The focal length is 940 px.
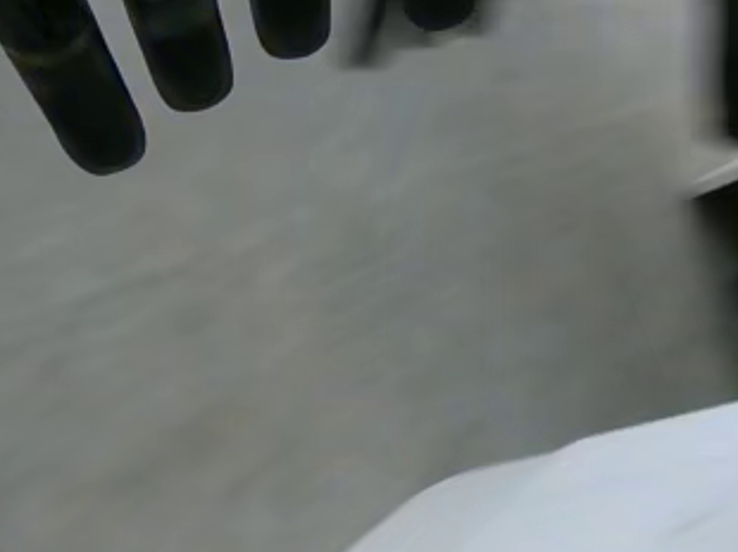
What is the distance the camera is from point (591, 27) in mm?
1631

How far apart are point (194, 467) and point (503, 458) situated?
1.425 feet

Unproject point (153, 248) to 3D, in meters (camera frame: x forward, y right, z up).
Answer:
(0.830, -0.183, 0.022)

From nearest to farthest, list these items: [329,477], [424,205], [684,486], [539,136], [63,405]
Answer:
[684,486]
[63,405]
[329,477]
[424,205]
[539,136]

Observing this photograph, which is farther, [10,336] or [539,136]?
[539,136]

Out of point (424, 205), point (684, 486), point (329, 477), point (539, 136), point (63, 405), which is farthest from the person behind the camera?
point (539, 136)

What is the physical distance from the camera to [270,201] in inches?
37.31

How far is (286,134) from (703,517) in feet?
1.984

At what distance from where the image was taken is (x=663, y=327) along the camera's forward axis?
1501mm

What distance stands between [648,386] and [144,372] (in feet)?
2.873

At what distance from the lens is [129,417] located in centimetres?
76.2

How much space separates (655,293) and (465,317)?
53.5 cm

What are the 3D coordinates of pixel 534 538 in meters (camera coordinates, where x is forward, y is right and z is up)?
(0.653, 0.119, -0.190)

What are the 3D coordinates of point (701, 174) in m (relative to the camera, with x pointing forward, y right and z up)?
(1.818, 0.658, 0.201)

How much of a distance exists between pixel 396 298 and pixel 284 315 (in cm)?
16.9

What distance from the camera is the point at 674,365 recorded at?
4.896 feet

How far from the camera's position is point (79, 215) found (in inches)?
31.07

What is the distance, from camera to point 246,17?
39.23 inches

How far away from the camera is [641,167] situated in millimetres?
1617

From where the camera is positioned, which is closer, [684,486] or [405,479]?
[684,486]

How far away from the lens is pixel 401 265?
1.064m

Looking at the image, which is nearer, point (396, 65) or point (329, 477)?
point (329, 477)

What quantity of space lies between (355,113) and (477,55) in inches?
12.14
